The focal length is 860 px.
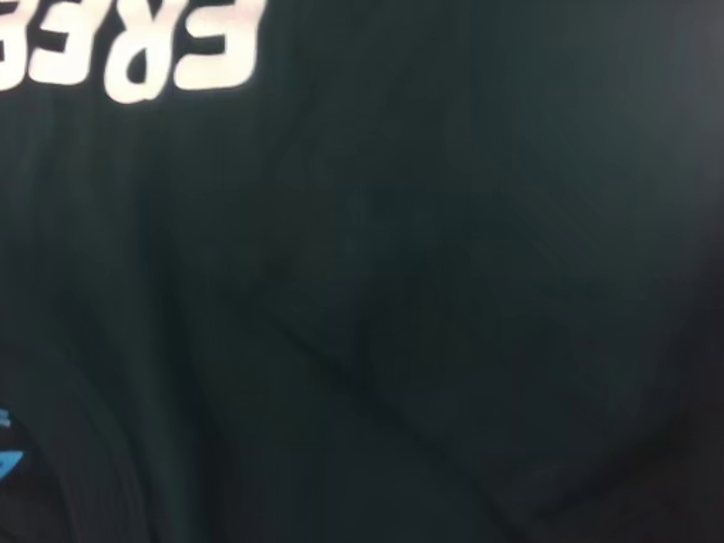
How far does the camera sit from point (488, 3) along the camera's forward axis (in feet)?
0.860

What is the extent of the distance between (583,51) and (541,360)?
0.088 meters

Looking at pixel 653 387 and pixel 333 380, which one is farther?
pixel 333 380

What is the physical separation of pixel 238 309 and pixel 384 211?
57 millimetres

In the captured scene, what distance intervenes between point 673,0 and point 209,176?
15.4cm

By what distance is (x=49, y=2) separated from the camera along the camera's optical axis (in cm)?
35.8

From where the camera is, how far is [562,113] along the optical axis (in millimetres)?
242

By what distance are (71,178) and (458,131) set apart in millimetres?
155

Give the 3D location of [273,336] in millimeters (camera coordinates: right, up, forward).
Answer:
(-27, -20, 266)

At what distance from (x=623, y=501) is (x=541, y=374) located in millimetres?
36

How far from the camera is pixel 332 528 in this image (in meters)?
0.241

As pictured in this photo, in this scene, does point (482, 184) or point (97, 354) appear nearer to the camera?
point (482, 184)

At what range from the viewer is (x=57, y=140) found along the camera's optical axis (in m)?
0.333

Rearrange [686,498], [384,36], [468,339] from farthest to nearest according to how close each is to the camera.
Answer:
[384,36], [468,339], [686,498]

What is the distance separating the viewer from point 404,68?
27.0 cm

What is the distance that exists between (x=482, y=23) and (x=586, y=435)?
125mm

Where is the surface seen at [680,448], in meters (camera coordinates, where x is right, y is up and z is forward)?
(0.075, -0.042, 0.208)

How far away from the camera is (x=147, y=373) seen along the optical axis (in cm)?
28.3

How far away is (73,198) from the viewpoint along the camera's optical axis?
321 mm

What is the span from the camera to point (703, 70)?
0.228 meters

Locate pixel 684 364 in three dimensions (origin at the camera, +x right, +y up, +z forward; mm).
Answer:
(78, -22, 212)

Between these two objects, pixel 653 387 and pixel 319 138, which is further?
pixel 319 138

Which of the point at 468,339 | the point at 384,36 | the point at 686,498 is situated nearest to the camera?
the point at 686,498
